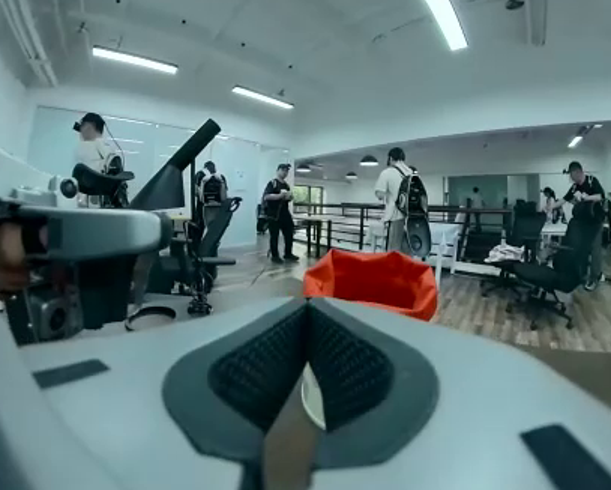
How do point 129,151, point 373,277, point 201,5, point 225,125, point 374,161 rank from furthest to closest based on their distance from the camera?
point 374,161
point 225,125
point 129,151
point 201,5
point 373,277

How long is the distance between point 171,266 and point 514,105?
14.984 feet

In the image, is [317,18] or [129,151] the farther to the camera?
[129,151]

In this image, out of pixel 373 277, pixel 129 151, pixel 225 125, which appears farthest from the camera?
pixel 225 125

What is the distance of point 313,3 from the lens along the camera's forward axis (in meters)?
1.897

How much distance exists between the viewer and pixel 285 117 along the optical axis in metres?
5.053

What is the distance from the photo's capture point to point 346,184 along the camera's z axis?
530.7 centimetres

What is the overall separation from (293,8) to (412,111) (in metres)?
2.571

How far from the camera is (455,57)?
2.317 m

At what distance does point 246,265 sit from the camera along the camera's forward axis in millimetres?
3641

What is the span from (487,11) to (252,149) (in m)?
4.918

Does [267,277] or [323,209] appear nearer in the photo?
[267,277]

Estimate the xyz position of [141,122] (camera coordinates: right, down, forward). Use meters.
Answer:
(-3.040, -2.045, 3.183)

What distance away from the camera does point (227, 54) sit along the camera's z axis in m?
2.861

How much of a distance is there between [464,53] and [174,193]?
167.68 inches

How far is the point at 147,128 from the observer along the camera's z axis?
328.7cm

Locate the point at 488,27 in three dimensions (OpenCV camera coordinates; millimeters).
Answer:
(2480, -2690, 1537)

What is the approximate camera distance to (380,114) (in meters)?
3.640

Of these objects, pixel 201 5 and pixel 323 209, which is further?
pixel 323 209

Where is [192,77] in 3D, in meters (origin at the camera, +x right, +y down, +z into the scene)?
(-2.352, -3.224, 3.449)

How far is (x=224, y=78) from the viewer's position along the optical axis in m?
3.804

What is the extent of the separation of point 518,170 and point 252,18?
551.6 centimetres

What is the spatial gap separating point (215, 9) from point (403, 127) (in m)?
3.616
